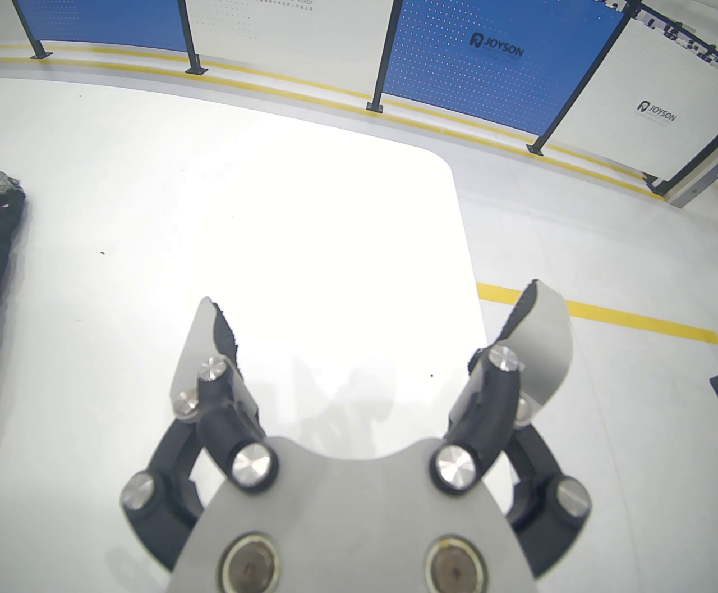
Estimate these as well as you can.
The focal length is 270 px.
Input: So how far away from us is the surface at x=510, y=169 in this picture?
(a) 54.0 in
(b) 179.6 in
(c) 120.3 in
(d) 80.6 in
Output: d
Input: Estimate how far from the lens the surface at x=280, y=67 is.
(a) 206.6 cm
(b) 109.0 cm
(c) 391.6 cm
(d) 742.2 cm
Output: a
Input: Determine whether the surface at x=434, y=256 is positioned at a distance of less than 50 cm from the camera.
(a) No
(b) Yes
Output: b
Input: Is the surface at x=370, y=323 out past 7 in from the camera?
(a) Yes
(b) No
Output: a
